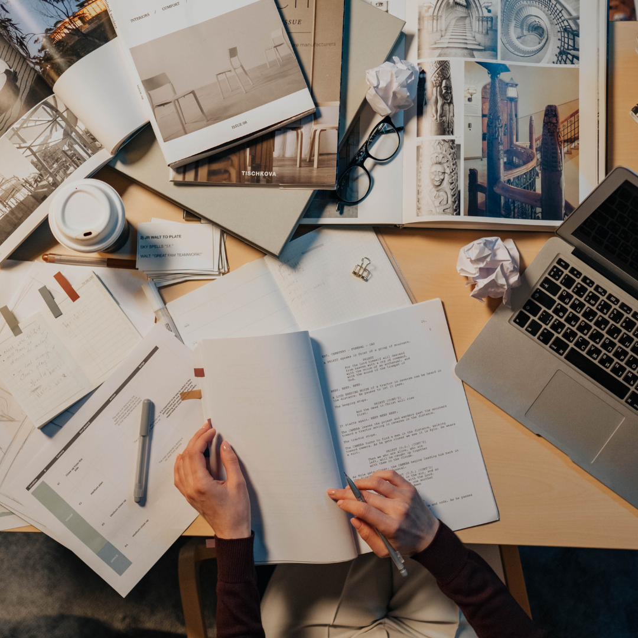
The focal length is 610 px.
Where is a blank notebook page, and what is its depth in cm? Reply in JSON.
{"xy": [334, 278], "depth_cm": 80.3}
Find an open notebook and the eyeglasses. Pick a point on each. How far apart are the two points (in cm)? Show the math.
Open notebook: pixel (342, 424), depth ≈ 77.9 cm
Eyeglasses: pixel (371, 150), depth ≈ 80.5 cm
Gap in the image plane ≈ 36.1 cm
Depth gap = 80.5 - 77.9 = 2.6 cm
Total distance = sqrt(gap in the image plane^2 + depth gap^2) = sqrt(36.1^2 + 2.6^2) = 36.2 cm
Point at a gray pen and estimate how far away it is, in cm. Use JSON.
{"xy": [143, 452], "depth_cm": 76.3}
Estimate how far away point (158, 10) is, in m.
0.751
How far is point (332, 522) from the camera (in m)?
0.751
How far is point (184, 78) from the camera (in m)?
0.753
